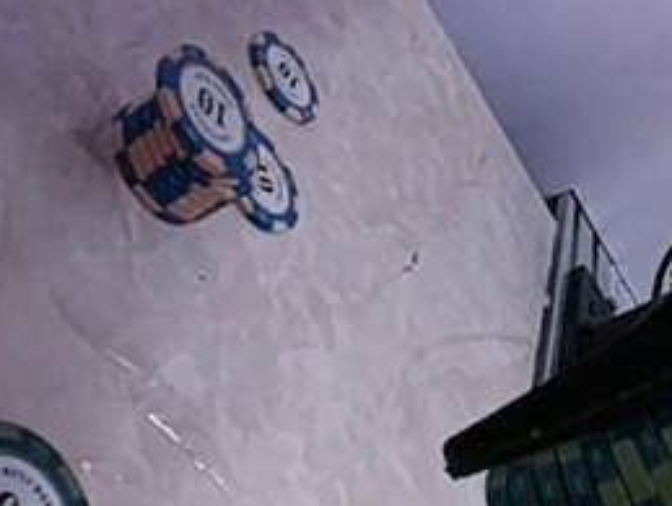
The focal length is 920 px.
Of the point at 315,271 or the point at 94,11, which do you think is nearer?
the point at 94,11

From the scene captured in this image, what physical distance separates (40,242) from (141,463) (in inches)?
2.20

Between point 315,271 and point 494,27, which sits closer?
point 315,271

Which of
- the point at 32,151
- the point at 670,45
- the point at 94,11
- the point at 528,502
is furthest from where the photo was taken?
the point at 670,45

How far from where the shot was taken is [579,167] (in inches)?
26.60

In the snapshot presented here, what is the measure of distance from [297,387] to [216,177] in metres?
0.072

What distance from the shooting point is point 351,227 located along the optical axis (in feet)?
1.161

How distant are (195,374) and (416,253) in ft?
0.573

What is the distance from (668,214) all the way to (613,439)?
23.77 inches

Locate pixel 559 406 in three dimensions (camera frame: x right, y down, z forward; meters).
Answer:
(0.030, 0.021, 0.120)

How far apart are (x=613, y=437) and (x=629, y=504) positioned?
0.039 ft

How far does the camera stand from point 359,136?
396mm

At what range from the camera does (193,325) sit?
9.78 inches

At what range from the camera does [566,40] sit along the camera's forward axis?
63.6cm

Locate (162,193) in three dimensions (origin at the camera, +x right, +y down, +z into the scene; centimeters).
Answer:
(-4.8, -1.6, 24.8)

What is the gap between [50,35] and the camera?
0.803ft

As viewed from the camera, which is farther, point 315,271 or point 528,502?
point 315,271

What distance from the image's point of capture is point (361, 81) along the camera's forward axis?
0.429 meters

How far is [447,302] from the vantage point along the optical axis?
1.315 feet

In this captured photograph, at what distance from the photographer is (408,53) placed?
0.505 meters

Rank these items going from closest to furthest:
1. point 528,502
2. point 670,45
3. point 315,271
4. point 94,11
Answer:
point 528,502 → point 94,11 → point 315,271 → point 670,45

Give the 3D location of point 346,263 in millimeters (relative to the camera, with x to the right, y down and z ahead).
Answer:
(4, 4, 338)

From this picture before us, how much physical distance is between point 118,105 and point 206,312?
0.211 ft
